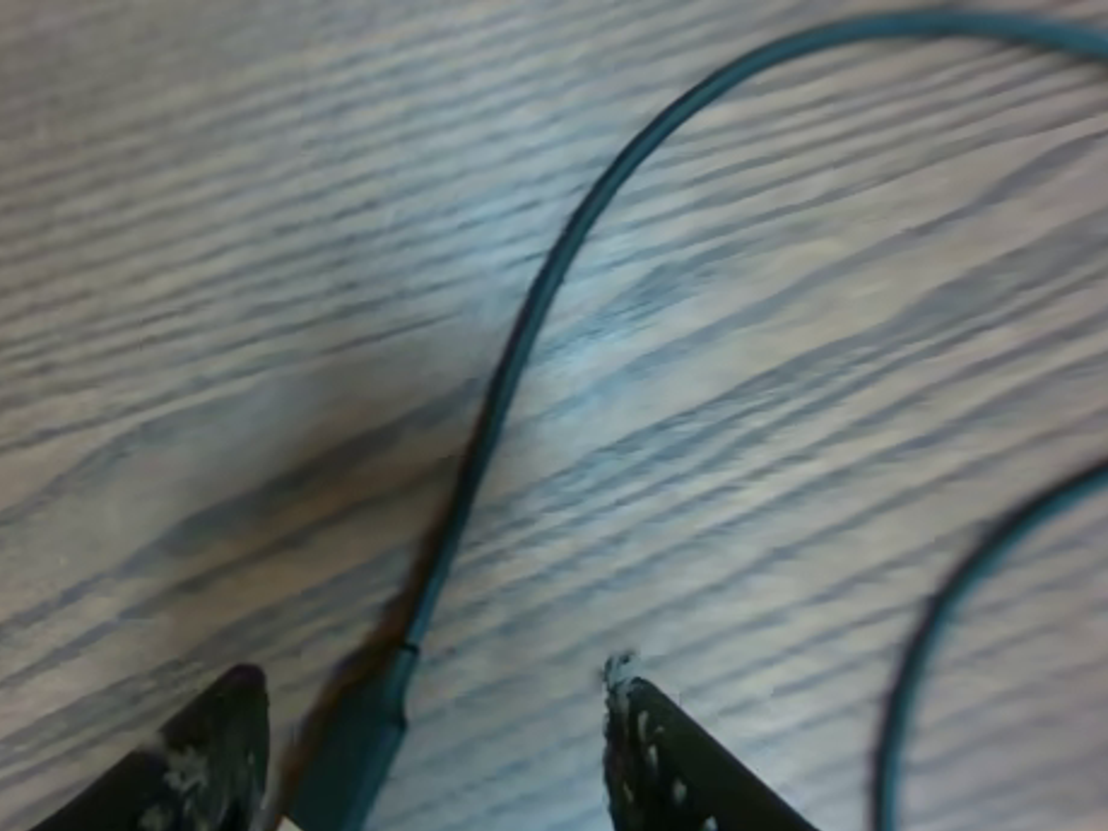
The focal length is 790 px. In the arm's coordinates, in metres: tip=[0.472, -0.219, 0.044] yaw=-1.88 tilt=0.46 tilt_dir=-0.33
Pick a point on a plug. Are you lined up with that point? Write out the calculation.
Plug: at (355, 759)
Going straight down, the gripper lands at: (443, 619)
Error right in the picture: about -0.015 m
Error up in the picture: about -0.024 m
Picture right, in the arm's axes = (cos(yaw), sin(yaw)) = (cos(-1.88), sin(-1.88)) = (-0.304, -0.953)
Picture up, in the arm's axes = (-sin(yaw), cos(yaw)) = (0.953, -0.304)
Move = error right * picture right + error up * picture up = -0.015 * (-0.304, -0.953) + (-0.024) * (0.953, -0.304) = (-0.018, 0.022) m
New position = tip + move = (0.472, -0.219) + (-0.018, 0.022) = (0.454, -0.197) m
Distance to move = sqrt((-0.018)^2 + 0.022^2) = 0.028 m
Lined up (within 0.02 m)? 0.028 >= 0.02, so no
